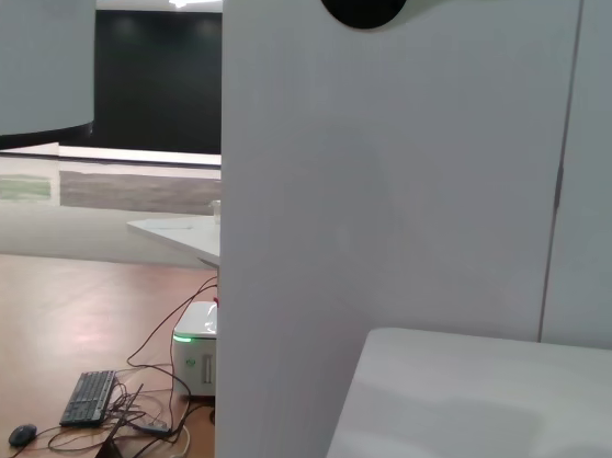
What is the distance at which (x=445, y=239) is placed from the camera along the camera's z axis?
76.2cm

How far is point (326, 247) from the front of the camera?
784mm

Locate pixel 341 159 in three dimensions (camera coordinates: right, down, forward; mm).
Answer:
(41, -80, 759)

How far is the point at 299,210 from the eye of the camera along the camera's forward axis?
77.8 cm

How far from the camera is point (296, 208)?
0.778 metres

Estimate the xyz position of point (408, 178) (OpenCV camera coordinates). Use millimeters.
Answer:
(117, -58, 753)

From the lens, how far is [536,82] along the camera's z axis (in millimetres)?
709

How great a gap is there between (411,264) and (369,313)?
0.262ft

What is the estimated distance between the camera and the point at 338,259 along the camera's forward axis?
2.576ft

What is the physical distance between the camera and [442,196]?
0.751 metres

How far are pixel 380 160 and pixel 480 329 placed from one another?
0.763 feet

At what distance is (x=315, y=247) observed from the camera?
0.786m

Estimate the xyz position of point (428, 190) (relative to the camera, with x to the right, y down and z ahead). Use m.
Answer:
(0.139, -0.044, 0.752)

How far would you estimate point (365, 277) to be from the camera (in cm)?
78.5

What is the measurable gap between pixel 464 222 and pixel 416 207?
5.8cm

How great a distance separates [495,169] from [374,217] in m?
0.145

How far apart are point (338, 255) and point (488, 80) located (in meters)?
0.259

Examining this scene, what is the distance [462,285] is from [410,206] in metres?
0.112
